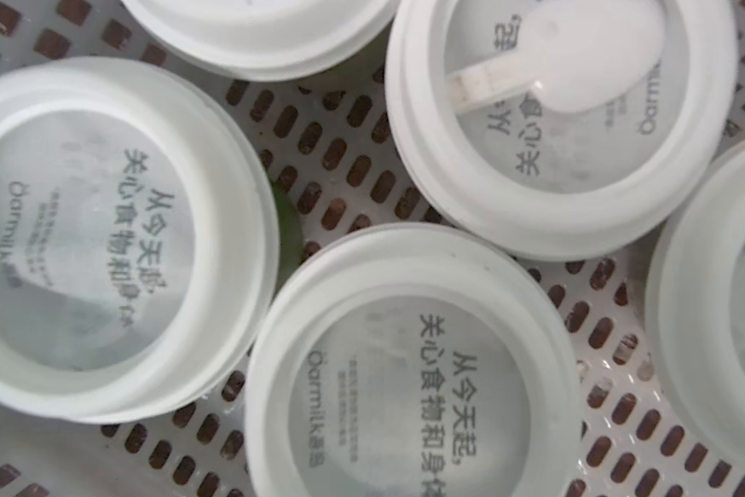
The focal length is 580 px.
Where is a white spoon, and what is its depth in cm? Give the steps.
Location: (561, 66)
Edge pixels: (451, 94), (666, 19)
Apparent size = sqrt((666 - 451)^2 + (94 - 19)^2) = 228 px
True size: about 4.5 cm
Distance from the camera = focal length * true size / apparent size = 580 * 4.5 / 228 = 11.4 cm
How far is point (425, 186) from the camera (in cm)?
11.9
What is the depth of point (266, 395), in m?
0.11
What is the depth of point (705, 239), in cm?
11.5
